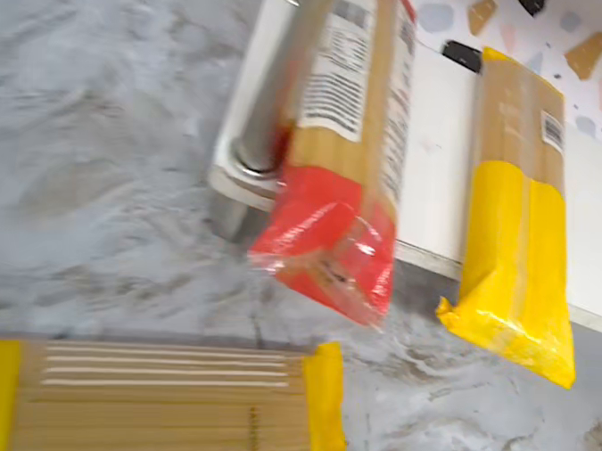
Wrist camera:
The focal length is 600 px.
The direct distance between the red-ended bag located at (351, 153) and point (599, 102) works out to 17.4 inches.
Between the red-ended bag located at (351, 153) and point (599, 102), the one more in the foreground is the red-ended bag located at (351, 153).
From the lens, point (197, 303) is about 14.7 inches away.
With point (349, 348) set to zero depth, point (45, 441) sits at -3.9 inches.
